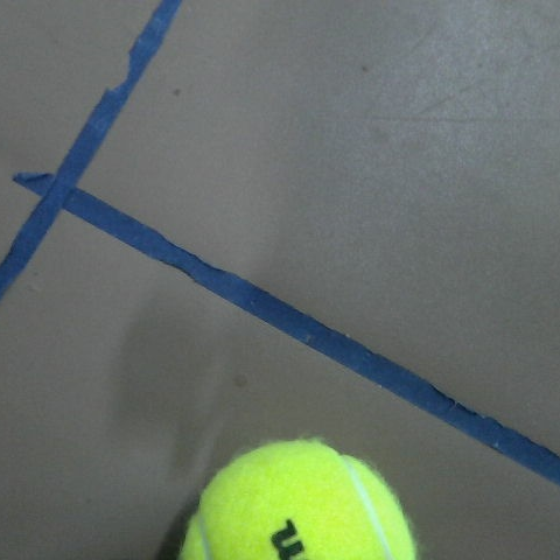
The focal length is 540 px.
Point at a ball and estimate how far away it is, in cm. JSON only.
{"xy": [291, 501], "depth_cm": 14.4}
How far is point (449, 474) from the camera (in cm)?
19.5
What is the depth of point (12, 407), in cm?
20.5
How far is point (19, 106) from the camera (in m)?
0.217
